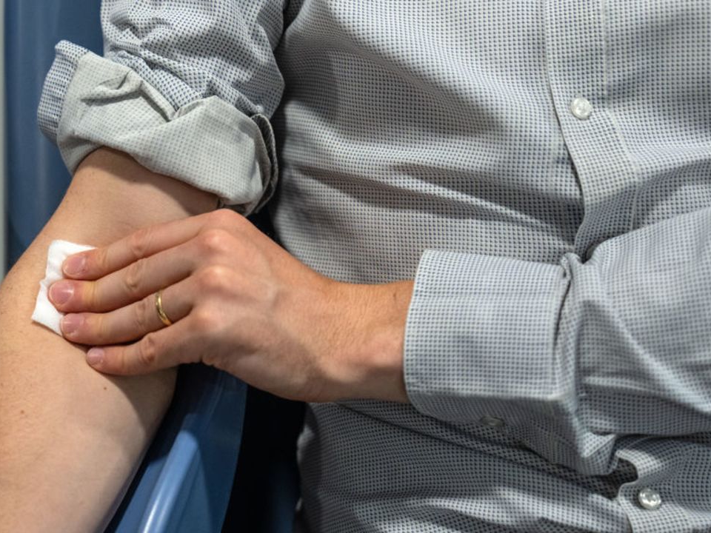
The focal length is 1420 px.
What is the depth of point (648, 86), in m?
0.807
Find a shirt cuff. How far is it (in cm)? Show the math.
Position in the image: (156, 128)
Edge pixels: (44, 84), (275, 175)
Size in pixels = √((275 - 44)² + (175 - 84)²) = 248 px
Physical size ≈ 14.5 cm
Depth = focal length · physical size / size in pixels = 1420 · 14.5 / 248 = 83.0 cm
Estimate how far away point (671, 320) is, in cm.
75.7
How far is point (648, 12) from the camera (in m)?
0.794
